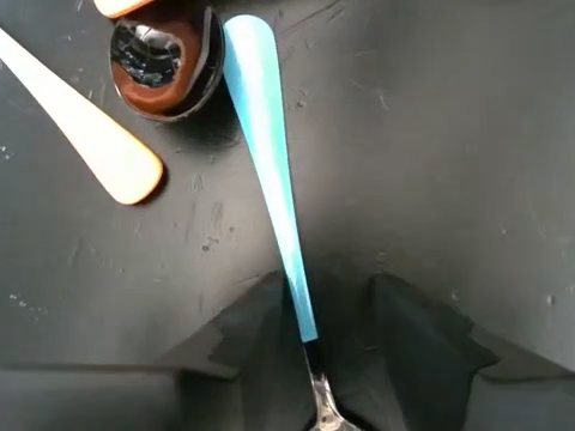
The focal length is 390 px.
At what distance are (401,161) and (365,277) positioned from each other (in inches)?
1.31

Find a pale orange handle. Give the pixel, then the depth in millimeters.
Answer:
(72, 114), 112 millimeters

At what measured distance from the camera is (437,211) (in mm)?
104

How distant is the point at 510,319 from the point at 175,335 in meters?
0.090

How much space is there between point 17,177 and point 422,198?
0.117 meters

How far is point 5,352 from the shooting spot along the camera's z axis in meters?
0.110

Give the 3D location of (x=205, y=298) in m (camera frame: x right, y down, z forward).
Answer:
(-0.023, 0.023, 0.107)

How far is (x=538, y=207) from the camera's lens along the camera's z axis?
0.102 metres

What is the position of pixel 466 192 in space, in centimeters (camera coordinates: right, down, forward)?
(4.8, -0.6, 10.4)

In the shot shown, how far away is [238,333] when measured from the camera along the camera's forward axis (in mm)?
68

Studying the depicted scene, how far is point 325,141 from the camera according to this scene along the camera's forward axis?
0.108m

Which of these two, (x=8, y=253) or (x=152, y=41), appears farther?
(x=8, y=253)

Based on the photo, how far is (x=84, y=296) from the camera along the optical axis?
10.9 cm

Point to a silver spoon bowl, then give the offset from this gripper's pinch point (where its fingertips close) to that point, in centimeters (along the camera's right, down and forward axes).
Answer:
[155, 66], offset (-4.2, -5.5, -1.7)

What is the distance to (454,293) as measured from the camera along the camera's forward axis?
0.334 feet

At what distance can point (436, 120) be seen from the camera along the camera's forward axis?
107 mm

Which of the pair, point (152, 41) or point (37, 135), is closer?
point (152, 41)

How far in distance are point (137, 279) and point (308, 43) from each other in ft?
0.272
